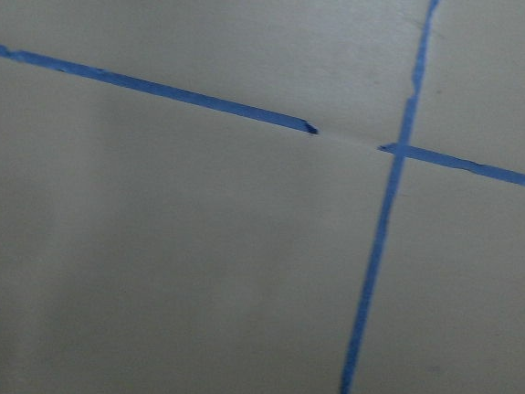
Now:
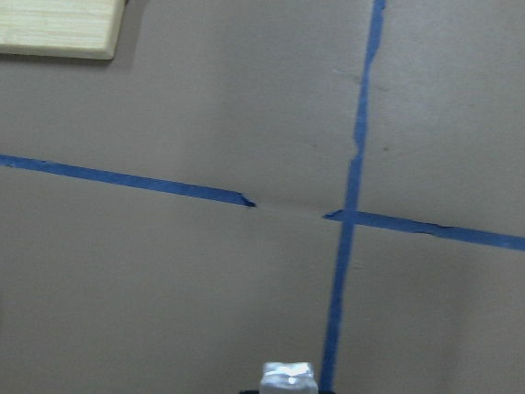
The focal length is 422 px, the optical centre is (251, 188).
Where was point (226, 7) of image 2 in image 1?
out of view
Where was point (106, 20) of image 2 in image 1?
out of view
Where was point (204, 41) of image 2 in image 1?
out of view
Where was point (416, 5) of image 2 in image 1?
out of view
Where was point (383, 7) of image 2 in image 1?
out of view
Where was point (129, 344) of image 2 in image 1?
out of view
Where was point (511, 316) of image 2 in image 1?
[292, 216]
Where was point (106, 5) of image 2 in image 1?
out of view
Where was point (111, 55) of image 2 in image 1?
out of view
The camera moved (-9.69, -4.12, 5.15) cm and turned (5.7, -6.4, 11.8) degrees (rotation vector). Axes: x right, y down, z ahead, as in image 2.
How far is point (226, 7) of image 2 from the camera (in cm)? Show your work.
Same point in image 1: out of view, so can't triangulate
Estimated depth: about 34.6 cm
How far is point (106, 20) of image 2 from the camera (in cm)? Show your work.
Same point in image 1: out of view, so can't triangulate
Estimated depth: about 34.1 cm
